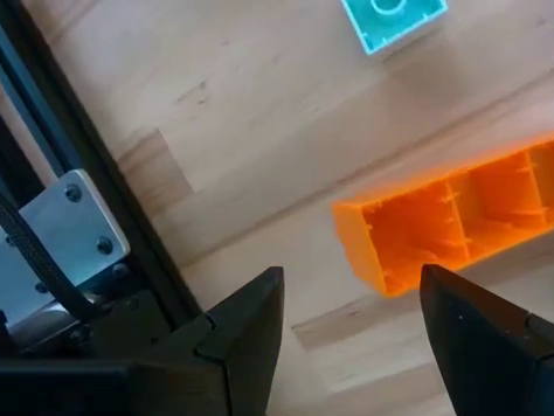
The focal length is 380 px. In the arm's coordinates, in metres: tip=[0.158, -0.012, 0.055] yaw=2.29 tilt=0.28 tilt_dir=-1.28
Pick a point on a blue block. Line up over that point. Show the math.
Blue block: at (386, 19)
Where the gripper would land: (365, 258)
Offset right in the image ~ 0.002 m
Offset up in the image ~ 0.081 m
Image right, in the arm's axes = (cos(yaw), sin(yaw)) = (cos(2.29), sin(2.29)) = (-0.659, 0.752)
Image up, in the arm's axes = (-sin(yaw), cos(yaw)) = (-0.752, -0.659)
Move = offset right * image right + offset up * image up = 0.002 * (-0.659, 0.752) + 0.081 * (-0.752, -0.659) = (-0.062, -0.052) m
Target = tip + move = (0.158, -0.012) + (-0.062, -0.052) = (0.096, -0.064) m
Distance to move = sqrt((-0.062)**2 + (-0.052)**2) = 0.081 m
Lined up to begin with (within 0.02 m)? 0.081 >= 0.02, so no
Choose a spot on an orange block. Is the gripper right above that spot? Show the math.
Orange block: at (447, 220)
Where the gripper would land: (365, 258)
Offset right in the image ~ 0.025 m
Offset up in the image ~ 0.012 m
Image right, in the arm's axes = (cos(yaw), sin(yaw)) = (cos(2.29), sin(2.29)) = (-0.659, 0.752)
Image up, in the arm's axes = (-sin(yaw), cos(yaw)) = (-0.752, -0.659)
Move = offset right * image right + offset up * image up = 0.025 * (-0.659, 0.752) + 0.012 * (-0.752, -0.659) = (-0.025, 0.011) m
Target = tip + move = (0.158, -0.012) + (-0.025, 0.011) = (0.133, -0.001) m
Distance to move = sqrt((-0.025)**2 + 0.011**2) = 0.027 m
Lined up (within 0.02 m)? 0.027 >= 0.02, so no
